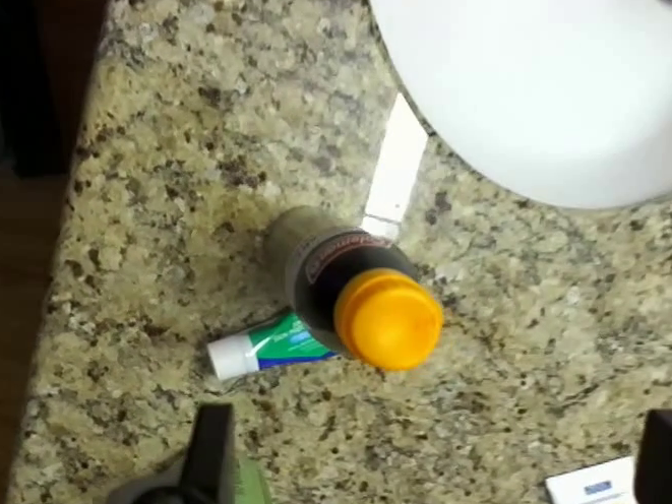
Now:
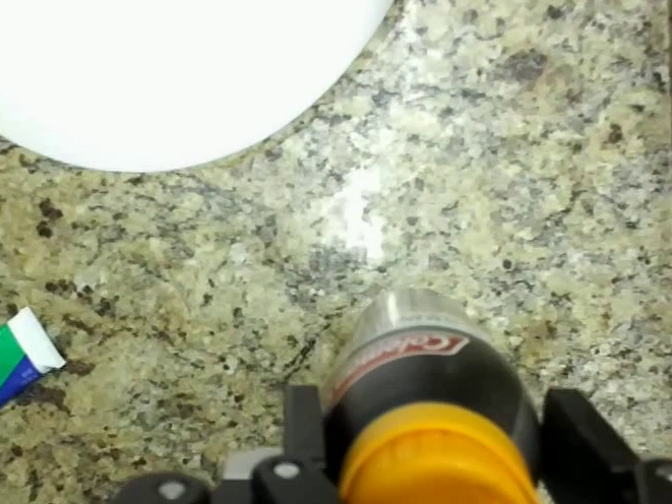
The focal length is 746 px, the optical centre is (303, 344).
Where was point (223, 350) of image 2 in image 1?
[526, 368]
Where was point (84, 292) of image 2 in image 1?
[440, 282]
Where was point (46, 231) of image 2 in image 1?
[431, 218]
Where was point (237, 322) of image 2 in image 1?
[547, 350]
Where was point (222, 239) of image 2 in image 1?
[567, 278]
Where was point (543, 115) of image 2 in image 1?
out of view
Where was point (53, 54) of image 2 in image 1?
[504, 68]
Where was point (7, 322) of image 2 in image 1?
hidden
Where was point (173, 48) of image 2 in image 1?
[601, 105]
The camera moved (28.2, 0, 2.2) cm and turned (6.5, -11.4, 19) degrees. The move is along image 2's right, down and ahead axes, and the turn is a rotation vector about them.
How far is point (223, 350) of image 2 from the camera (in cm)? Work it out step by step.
Same point in image 1: (526, 368)
Lens distortion: small
With the camera's turn undone = (526, 368) rotated by (-6.5, 11.4, -19) degrees = (709, 351)
Parallax in x = 709 - 223 = 486 px
Pixels from centre = 709 - 303 = 406 px
Depth = (focal length × move right - pixels from centre × move ahead) / parallax = (746 × 28.2 - 406 × 2.2) / 486 = (21037.2 - 893.2) / 486 = 20144 / 486 = 41.4 cm
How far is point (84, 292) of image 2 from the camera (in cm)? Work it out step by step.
Same point in image 1: (440, 282)
Lens distortion: small
With the camera's turn undone = (440, 282) rotated by (-6.5, 11.4, -19) degrees = (582, 296)
Parallax in x = 582 - 84 = 498 px
Pixels from centre = 582 - 303 = 279 px
Depth = (focal length × move right - pixels from centre × move ahead) / parallax = (746 × 28.2 - 279 × 2.2) / 498 = (21037.2 - 613.8) / 498 = 20423.4 / 498 = 41.0 cm
